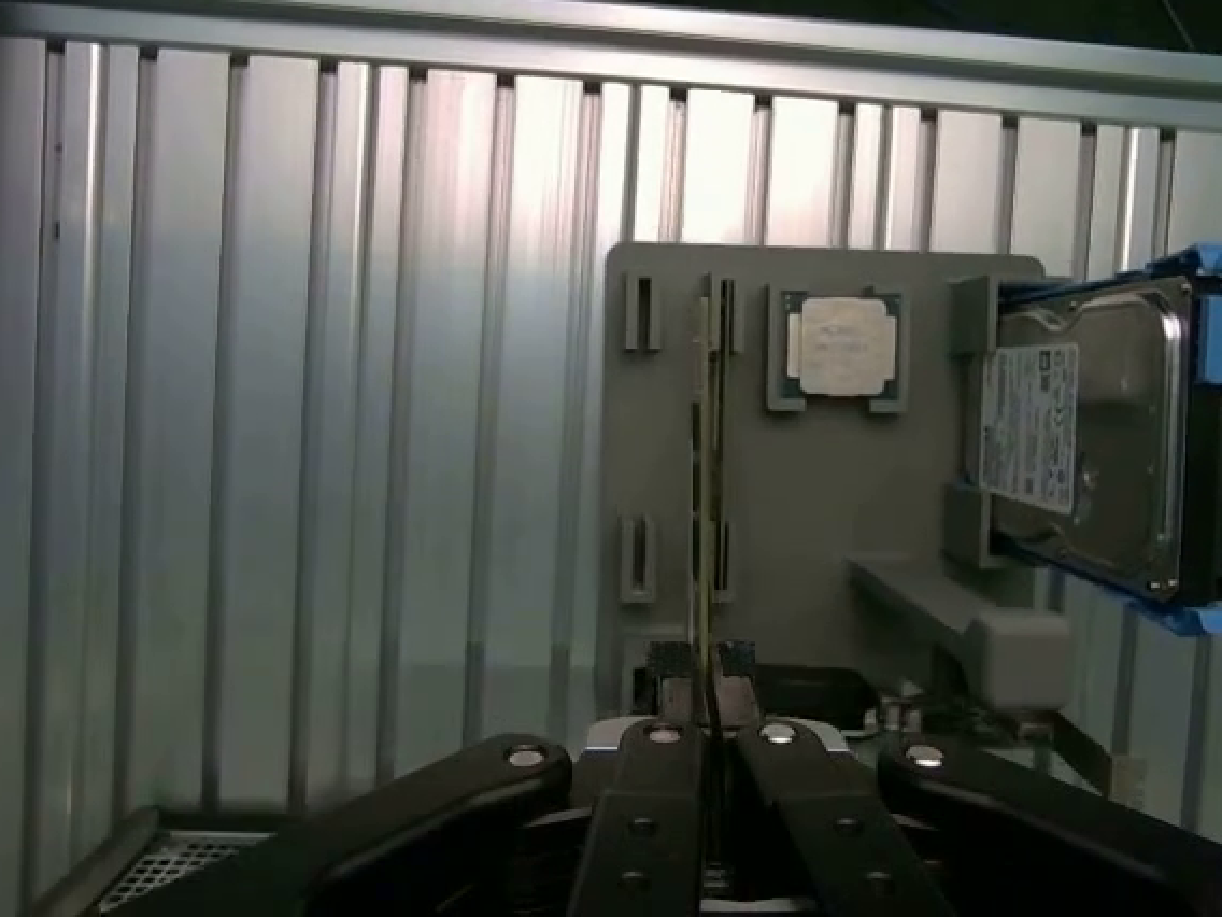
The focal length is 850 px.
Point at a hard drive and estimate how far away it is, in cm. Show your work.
Position in the image: (1113, 433)
Edges: (1099, 579), (1127, 279)
Size in the image = sqrt((1127 - 1099)^2 + (579 - 279)^2) = 301 px
Real size: about 10.2 cm
Depth = focal length * real size / size in the image = 850 * 10.2 / 301 = 28.8 cm
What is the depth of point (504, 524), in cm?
39.2
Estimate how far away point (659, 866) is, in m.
0.078
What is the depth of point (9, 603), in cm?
37.9
